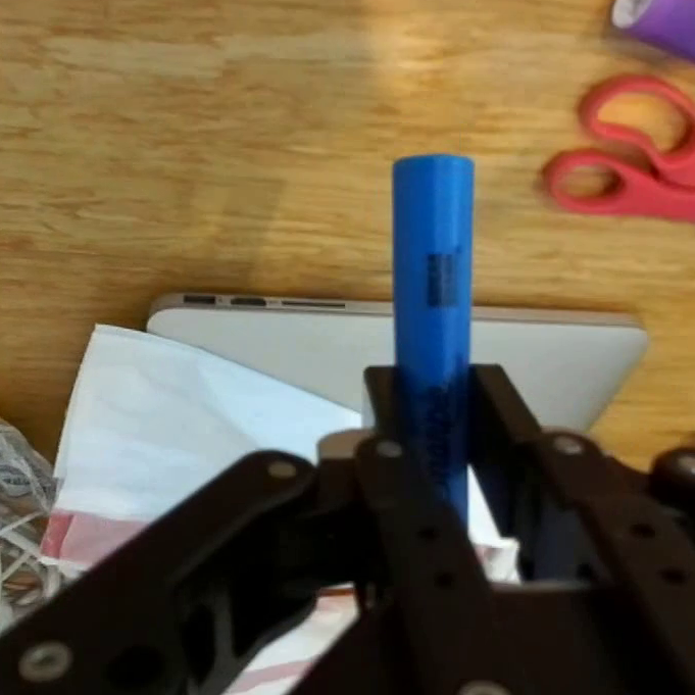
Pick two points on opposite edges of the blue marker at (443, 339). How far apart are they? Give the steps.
Actual size ≈ 1.6 cm
Edges: (395, 339), (470, 339)
Size in the image = 470 − 395 = 75 px
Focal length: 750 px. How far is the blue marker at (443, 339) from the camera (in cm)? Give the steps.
Depth = focal length × actual size ÷ size in the image = 750 × 1.6 ÷ 75 = 16.0 cm
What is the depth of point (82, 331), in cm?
32.1
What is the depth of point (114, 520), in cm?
36.0
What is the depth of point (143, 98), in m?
0.241
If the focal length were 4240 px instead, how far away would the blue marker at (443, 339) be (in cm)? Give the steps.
Depth = focal length × actual size ÷ size in the image = 4240 × 1.6 ÷ 75 = 90.5 cm
